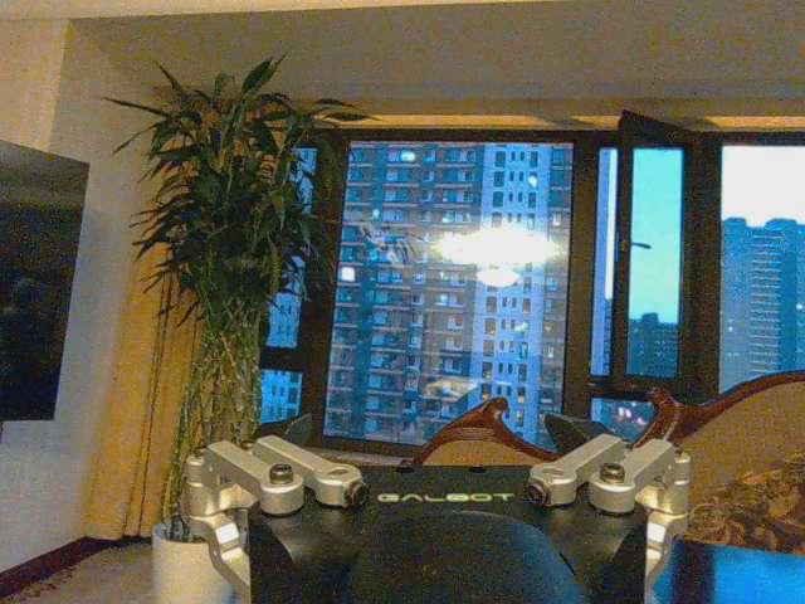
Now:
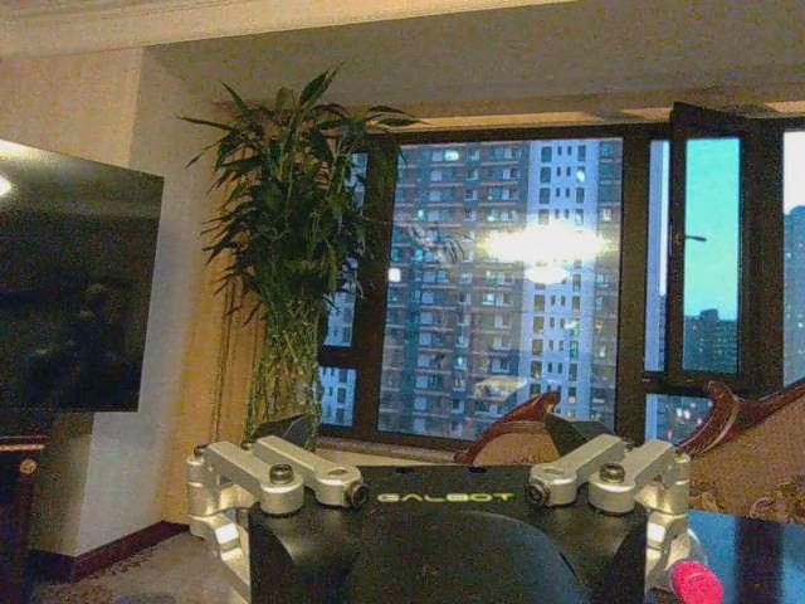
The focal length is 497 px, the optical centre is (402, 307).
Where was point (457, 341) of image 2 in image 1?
[410, 342]
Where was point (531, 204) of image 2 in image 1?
[485, 207]
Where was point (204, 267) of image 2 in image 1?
[134, 262]
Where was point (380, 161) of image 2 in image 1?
[328, 157]
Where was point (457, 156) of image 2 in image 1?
[413, 157]
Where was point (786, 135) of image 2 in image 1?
[725, 148]
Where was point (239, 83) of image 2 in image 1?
[176, 66]
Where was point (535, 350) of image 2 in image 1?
[486, 351]
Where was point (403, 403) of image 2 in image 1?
[354, 403]
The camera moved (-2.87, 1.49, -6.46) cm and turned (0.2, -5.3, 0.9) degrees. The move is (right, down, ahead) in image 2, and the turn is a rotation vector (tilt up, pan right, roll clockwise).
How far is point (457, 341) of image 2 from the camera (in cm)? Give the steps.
Match in image 1: (410, 342)
Lens distortion: small
Without the rotation = (410, 342) rotated by (-0.2, 5.3, -0.9) degrees = (457, 343)
Parallax in y = 343 - 341 = 2 px, too small to triangulate
Depth: about 266.3 cm
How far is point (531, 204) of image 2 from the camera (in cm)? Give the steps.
Match in image 1: (485, 207)
Lens distortion: small
Without the rotation = (485, 207) rotated by (-0.2, 5.3, -0.9) degrees = (531, 205)
Parallax in y = 205 - 204 = 1 px, too small to triangulate
Depth: about 264.3 cm
